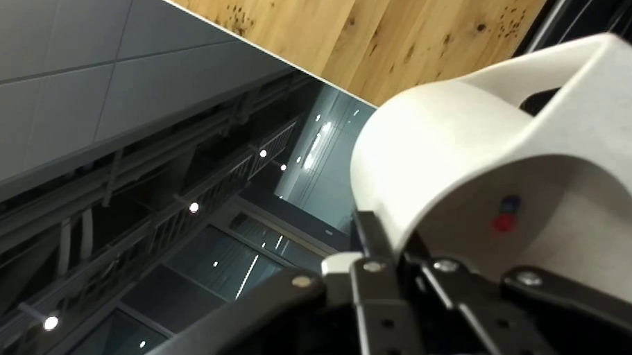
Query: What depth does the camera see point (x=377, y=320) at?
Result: About 9.9 centimetres.
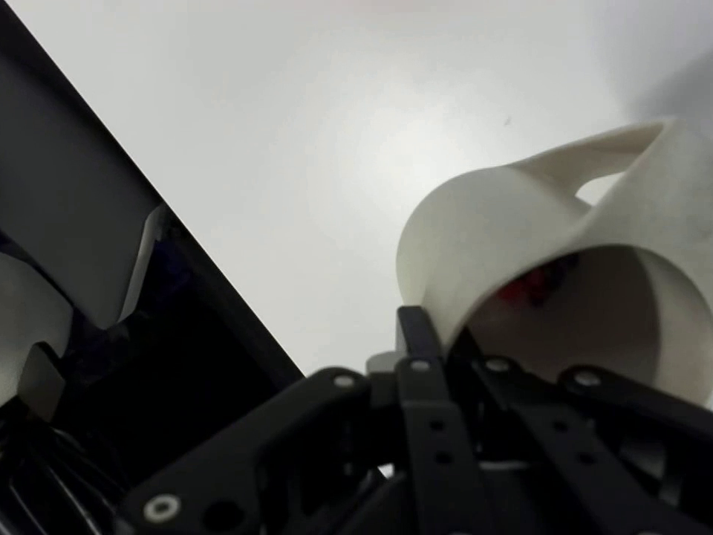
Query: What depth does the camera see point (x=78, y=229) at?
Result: About 119.0 centimetres.
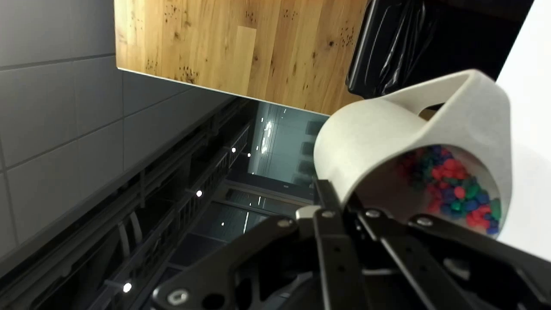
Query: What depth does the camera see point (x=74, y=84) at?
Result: About 220.1 centimetres.
